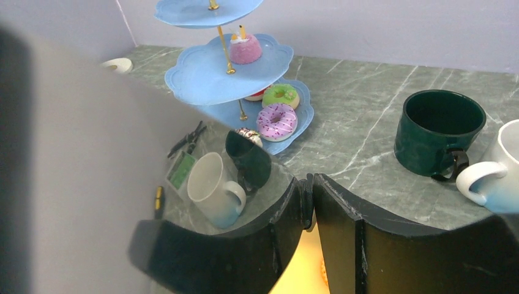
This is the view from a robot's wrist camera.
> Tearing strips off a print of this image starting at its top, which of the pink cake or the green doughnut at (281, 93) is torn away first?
the pink cake
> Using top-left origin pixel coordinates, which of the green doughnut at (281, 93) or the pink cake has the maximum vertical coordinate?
the green doughnut
